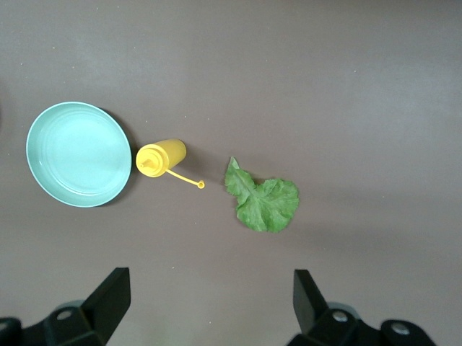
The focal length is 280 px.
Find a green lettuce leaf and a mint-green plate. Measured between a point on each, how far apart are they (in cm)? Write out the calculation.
Green lettuce leaf: at (267, 207), depth ≈ 54.1 cm
Mint-green plate: at (77, 148), depth ≈ 53.4 cm
Difference across the image ≈ 38.3 cm
Depth difference = 54.1 - 53.4 = 0.7 cm
Total distance = sqrt(difference across the image^2 + depth difference^2) = sqrt(38.3^2 + 0.7^2) = 38.3 cm
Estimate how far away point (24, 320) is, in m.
0.621
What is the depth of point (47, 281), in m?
0.601
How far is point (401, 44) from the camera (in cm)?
48.7
